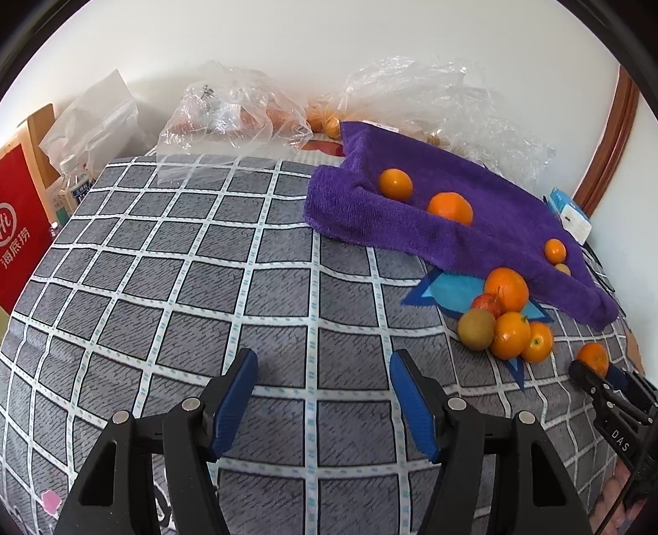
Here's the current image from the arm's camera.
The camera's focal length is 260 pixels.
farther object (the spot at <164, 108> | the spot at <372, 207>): The spot at <164, 108>
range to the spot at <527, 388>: 127 millimetres
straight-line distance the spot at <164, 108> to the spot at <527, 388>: 682 millimetres
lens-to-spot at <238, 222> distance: 186 millimetres
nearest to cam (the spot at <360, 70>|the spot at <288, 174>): The spot at <288, 174>
